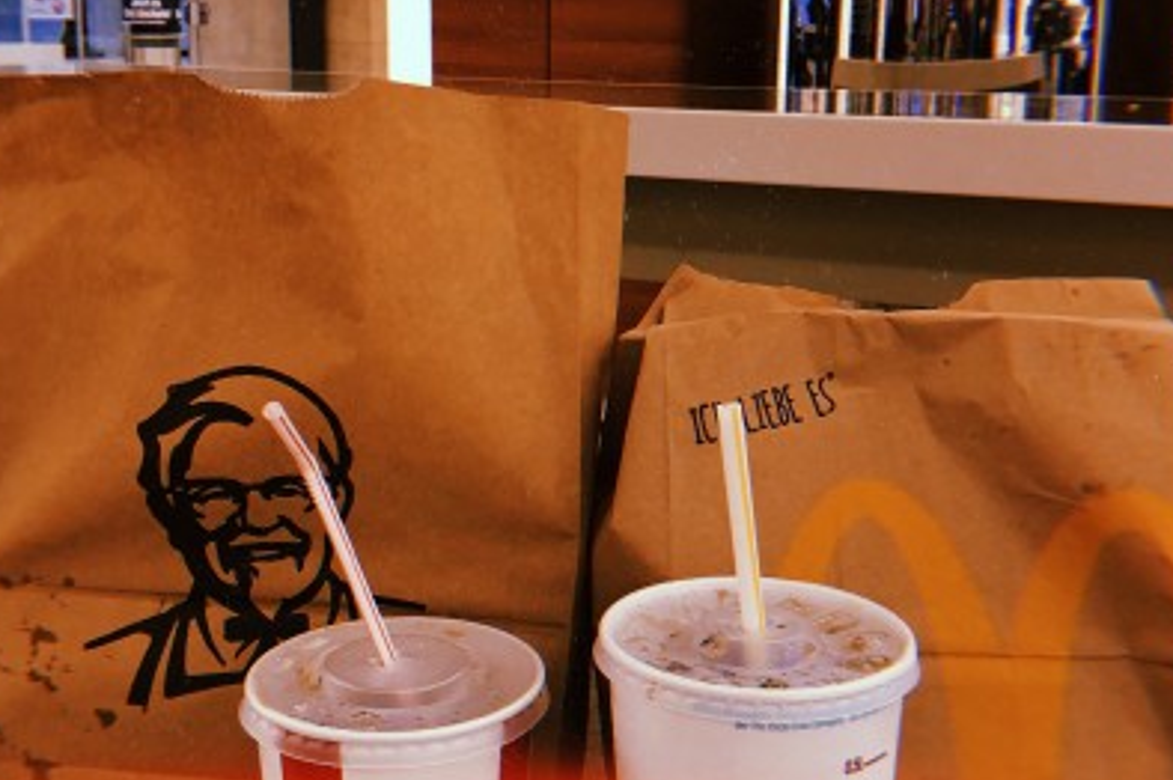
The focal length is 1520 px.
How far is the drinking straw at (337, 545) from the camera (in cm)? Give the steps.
Edges: (272, 400), (395, 657)
Real size ≈ 8.2 cm
Size in pixels = √((395 − 272)² + (657 − 400)²) = 285 px
Distance from the camera = focal length × real size ÷ size in pixels = 1520 × 8.2 ÷ 285 = 43.7 cm
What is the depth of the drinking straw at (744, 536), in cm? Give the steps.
Edges: (728, 401), (756, 642)
Real size ≈ 6.8 cm
Size in pixels = √((756 − 728)² + (642 − 401)²) = 243 px
Distance from the camera = focal length × real size ÷ size in pixels = 1520 × 6.8 ÷ 243 = 42.5 cm
